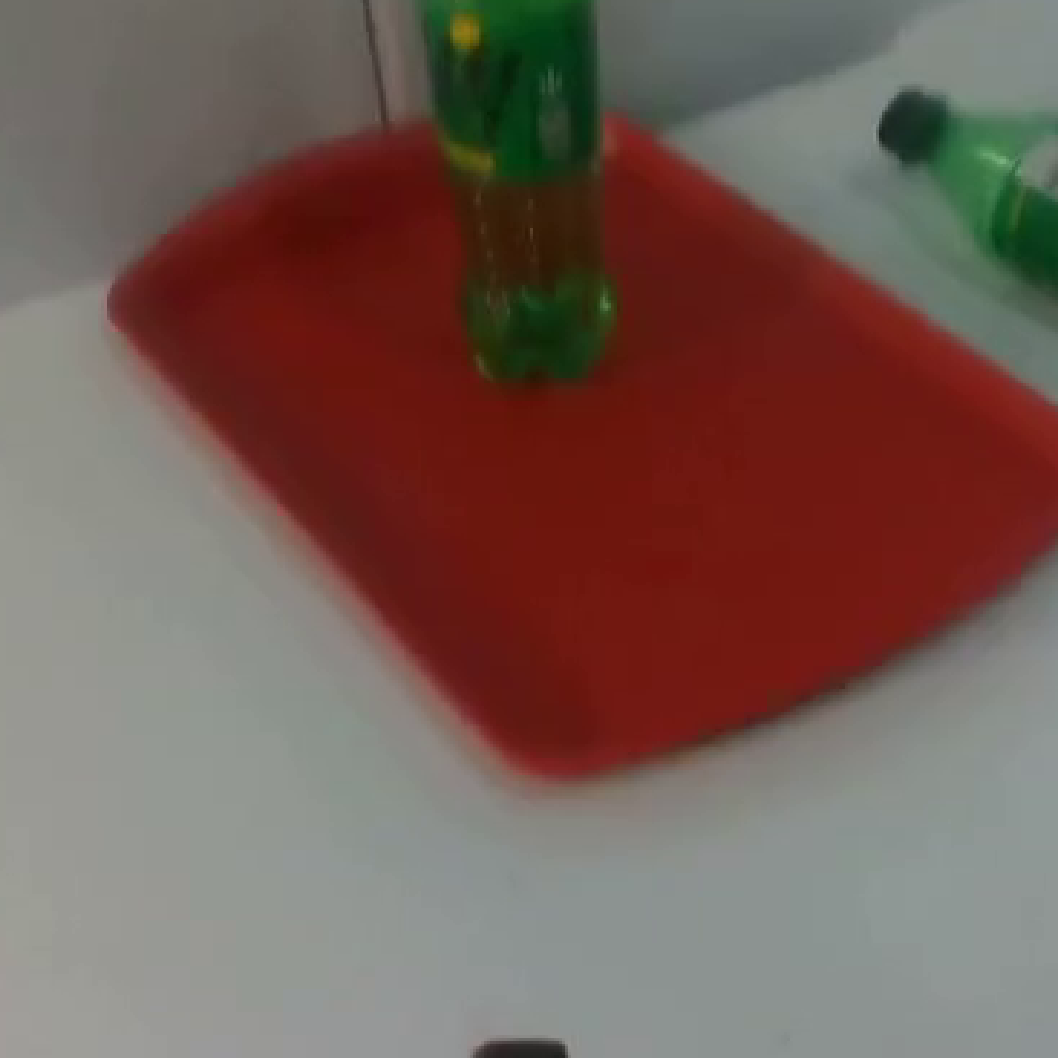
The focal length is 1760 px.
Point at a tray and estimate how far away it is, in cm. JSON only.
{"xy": [652, 554], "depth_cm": 61.8}
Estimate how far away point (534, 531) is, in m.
0.629
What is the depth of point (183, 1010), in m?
0.498
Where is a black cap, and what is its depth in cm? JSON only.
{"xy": [915, 122], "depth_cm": 74.7}
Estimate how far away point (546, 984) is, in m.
0.498
